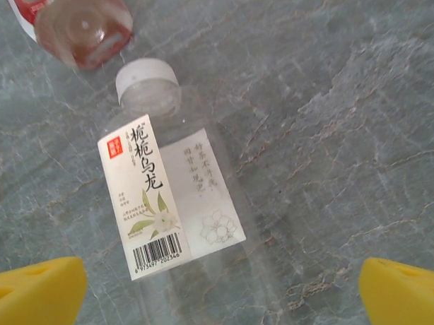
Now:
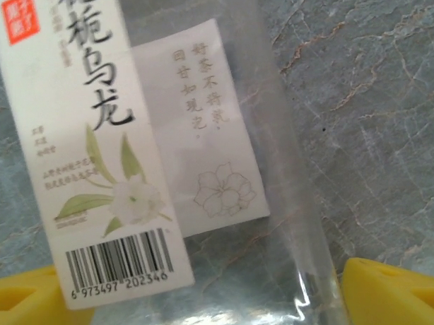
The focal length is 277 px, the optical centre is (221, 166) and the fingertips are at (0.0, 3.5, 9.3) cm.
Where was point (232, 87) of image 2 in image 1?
[217, 166]
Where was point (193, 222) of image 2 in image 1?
[200, 248]
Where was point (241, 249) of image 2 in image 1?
[229, 267]
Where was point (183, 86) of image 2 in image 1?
[190, 168]
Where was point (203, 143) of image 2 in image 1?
[204, 199]
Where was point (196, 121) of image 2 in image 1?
[199, 186]
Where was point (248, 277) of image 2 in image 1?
[233, 285]
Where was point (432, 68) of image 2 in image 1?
[344, 154]
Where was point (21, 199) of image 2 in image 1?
[100, 232]
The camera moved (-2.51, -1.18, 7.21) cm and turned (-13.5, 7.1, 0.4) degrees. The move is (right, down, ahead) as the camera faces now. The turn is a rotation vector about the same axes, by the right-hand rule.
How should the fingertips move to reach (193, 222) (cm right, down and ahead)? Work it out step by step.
In image 1: (200, 248)
Lens distortion: small
Without the rotation = (200, 248) rotated by (13.5, -7.1, -0.4) degrees = (167, 181)
Shift in y = 181 - 222 = -41 px
Pixels from centre = 181 - 166 = 15 px
Depth = (focal length × move down - pixels from centre × move ahead) / shift = (277 × (-1.18) - 15 × 7.21) / (-41) = (-326.86 - 108.15) / (-41) = -435.01 / (-41) = 10.6 cm
Right of the camera = (x - centre x) × depth / focal length = (193 - 221) × 10.6 / 277 = -1.1 cm
Down from the camera = (y - centre y) × depth / focal length = (222 - 166) × 10.6 / 277 = 2.1 cm
From the fingertips = (right, down, depth) - fingertips = (-1.1, 2.1, 10.6) - (0.0, 3.5, 9.3) = (-1.1, -1.4, 1.3) cm
Would the fingertips close on that exact spot? no
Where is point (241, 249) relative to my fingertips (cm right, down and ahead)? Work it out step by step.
In image 1: (229, 267)
Lens distortion: small
Without the rotation = (229, 267) rotated by (13.5, -7.1, -0.4) degrees = (195, 198)
Shift in y = 198 - 249 = -51 px
Pixels from centre = 198 - 166 = 32 px
Depth = (focal length × move down - pixels from centre × move ahead) / shift = (277 × (-1.18) - 32 × 7.21) / (-51) = (-326.86 - 230.72) / (-51) = -557.58 / (-51) = 10.9 cm
Right of the camera = (x - centre x) × depth / focal length = (241 - 221) × 10.9 / 277 = 0.8 cm
Down from the camera = (y - centre y) × depth / focal length = (249 - 166) × 10.9 / 277 = 3.3 cm
From the fingertips = (right, down, depth) - fingertips = (0.8, 3.3, 10.9) - (0.0, 3.5, 9.3) = (0.8, -0.2, 1.6) cm
Would the fingertips close on that exact spot? no
